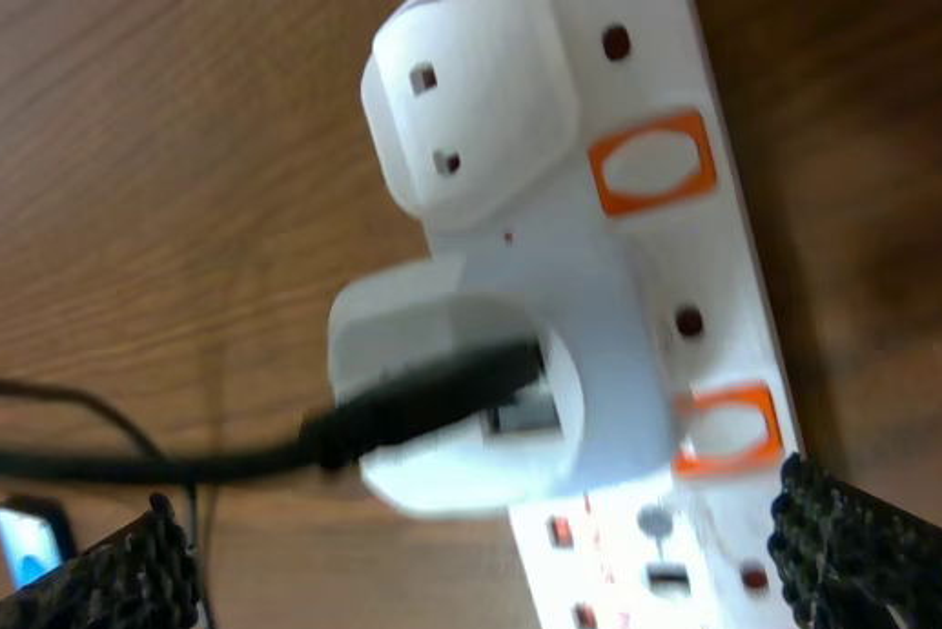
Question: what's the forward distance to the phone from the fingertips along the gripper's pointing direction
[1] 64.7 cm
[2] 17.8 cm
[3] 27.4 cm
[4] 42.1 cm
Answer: 2

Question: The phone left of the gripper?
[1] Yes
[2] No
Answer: 1

